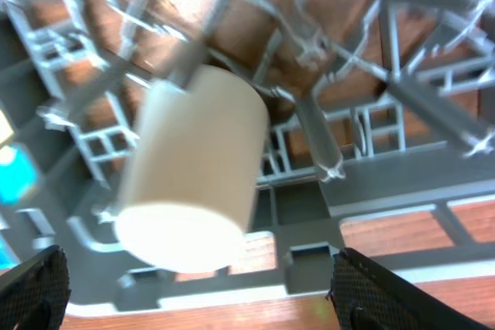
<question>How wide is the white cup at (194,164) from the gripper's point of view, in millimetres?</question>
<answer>60 mm</answer>
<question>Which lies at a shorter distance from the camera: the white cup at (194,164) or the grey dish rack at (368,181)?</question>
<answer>The white cup</answer>
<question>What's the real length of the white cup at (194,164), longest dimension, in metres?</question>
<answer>0.101 m</answer>
